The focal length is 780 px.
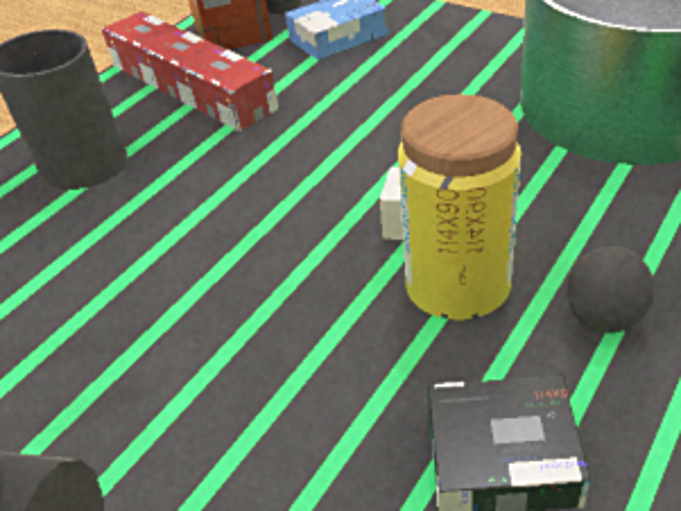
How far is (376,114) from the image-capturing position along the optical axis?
2.424 ft

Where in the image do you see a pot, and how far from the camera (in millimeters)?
(618, 68), 597 millimeters

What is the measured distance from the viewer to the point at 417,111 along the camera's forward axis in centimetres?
48.1

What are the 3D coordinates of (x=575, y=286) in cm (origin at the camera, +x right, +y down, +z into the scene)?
(15.2, 2.0, 48.6)

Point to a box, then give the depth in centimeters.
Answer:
(335, 23), 81.6 centimeters

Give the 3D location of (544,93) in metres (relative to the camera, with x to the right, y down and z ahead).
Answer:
(0.173, -0.134, 0.662)

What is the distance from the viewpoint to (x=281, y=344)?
0.529 meters

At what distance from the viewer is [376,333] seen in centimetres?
52.8

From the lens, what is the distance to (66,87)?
0.640 metres

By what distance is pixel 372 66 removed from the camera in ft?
2.644

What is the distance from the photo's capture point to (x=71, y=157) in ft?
2.202

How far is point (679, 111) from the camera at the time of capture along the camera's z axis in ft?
1.998
